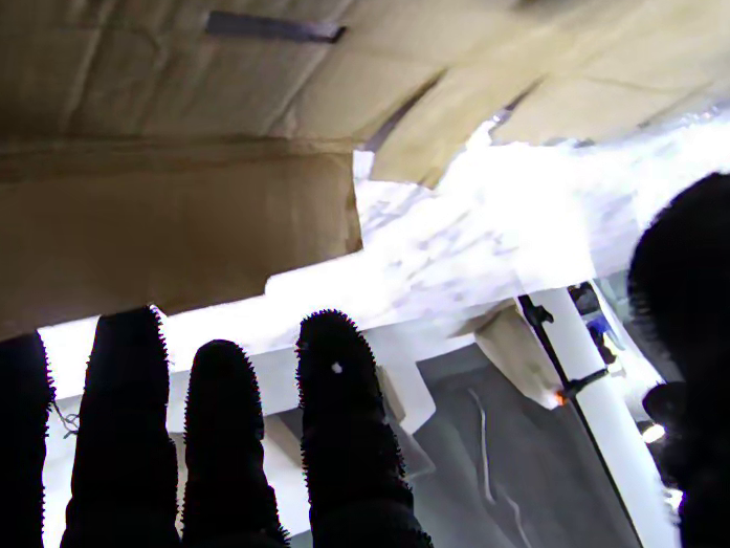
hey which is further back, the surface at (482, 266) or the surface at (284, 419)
The surface at (284, 419)
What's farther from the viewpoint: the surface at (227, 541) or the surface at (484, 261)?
The surface at (484, 261)
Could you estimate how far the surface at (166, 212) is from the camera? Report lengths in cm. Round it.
10 cm
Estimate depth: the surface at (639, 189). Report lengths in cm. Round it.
37 cm
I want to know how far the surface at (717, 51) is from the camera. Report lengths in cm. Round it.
20 cm
